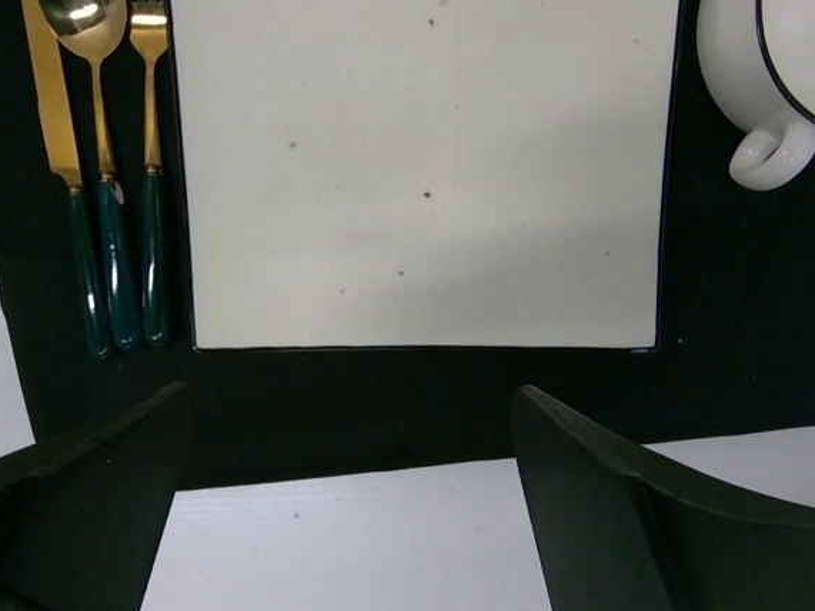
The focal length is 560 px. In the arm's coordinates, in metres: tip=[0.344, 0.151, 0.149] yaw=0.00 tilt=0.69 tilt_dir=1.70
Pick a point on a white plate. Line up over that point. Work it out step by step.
White plate: at (334, 109)
Where the gripper would land: (386, 320)
Offset right in the picture ≈ -0.024 m
Offset up in the picture ≈ 0.095 m
Picture right, in the arm's axes = (cos(yaw), sin(yaw)) = (cos(0.00), sin(0.00)) = (1.000, 0.000)
Picture up, in the arm's axes = (-sin(yaw), cos(yaw)) = (0.000, 1.000)
Move = offset right × picture right + offset up × picture up = -0.024 × (1.000, 0.000) + 0.095 × (0.000, 1.000) = (-0.024, 0.095) m
Goal = tip + move = (0.344, 0.151) + (-0.024, 0.095) = (0.320, 0.246) m
Length of the move = √((-0.024)² + 0.095²) = 0.098 m
Already lined up (within 0.02 m)? 0.098 ≥ 0.02, so no
